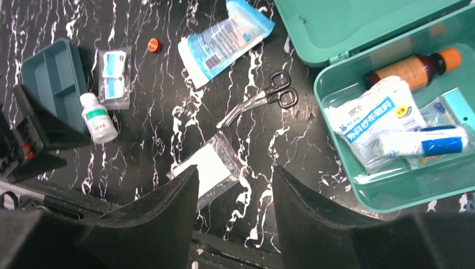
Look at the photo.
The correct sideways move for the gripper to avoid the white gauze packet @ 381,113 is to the left.
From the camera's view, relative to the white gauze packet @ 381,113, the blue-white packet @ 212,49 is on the left.
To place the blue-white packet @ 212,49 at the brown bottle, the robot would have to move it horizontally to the right in the image.
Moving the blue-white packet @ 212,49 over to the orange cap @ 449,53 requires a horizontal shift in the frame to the right.
